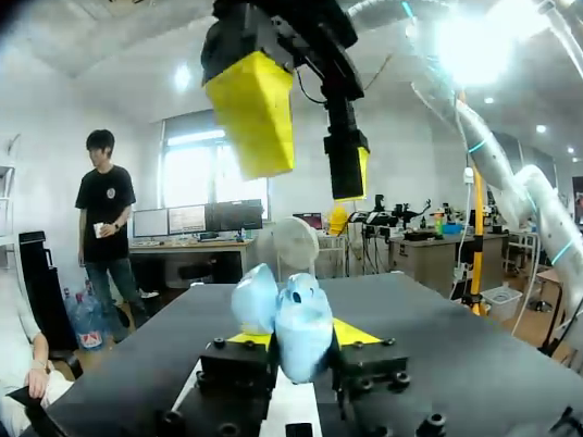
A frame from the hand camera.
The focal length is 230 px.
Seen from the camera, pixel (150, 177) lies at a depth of 2.77 m.
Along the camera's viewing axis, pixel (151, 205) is 2.76 m out.
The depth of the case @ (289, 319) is 0.09 m.
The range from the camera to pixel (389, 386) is 0.06 m.
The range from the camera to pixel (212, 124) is 2.83 m.
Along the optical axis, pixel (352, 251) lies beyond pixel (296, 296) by 2.45 m.
